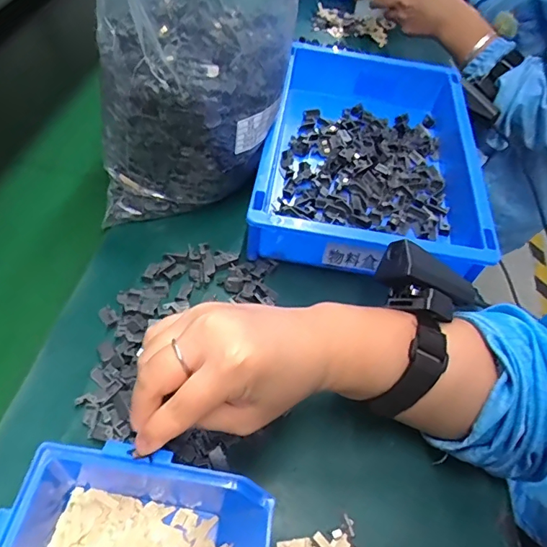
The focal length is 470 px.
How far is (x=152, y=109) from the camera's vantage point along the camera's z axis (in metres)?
0.361

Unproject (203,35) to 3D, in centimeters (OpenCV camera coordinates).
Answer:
(-6.0, -20.5, 40.5)

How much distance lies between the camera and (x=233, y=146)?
0.404m

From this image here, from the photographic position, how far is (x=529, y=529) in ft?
1.415

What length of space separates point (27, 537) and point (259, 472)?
0.144 meters

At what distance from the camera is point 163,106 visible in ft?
1.162

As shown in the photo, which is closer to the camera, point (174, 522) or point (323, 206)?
point (174, 522)

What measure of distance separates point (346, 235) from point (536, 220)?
1.870 feet

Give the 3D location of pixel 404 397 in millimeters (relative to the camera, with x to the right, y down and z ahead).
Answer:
(84, 80, 301)

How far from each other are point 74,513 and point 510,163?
66.7cm

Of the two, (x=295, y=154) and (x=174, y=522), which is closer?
(x=174, y=522)

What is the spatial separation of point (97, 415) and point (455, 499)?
255mm

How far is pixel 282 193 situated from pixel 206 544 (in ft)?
1.036

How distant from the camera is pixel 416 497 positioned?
32.3cm

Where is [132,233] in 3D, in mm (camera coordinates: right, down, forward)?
(-135, -38, 448)

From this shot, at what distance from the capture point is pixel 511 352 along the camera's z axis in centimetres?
30.6

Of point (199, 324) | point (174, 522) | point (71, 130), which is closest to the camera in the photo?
point (199, 324)

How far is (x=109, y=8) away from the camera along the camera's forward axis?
1.195ft

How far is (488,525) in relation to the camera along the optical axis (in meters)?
0.317

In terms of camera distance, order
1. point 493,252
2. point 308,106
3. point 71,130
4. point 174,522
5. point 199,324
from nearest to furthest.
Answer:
1. point 199,324
2. point 174,522
3. point 493,252
4. point 71,130
5. point 308,106

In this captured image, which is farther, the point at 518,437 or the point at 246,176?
the point at 246,176

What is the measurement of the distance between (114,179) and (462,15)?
0.513 metres

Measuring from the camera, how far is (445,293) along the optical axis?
12.70 inches
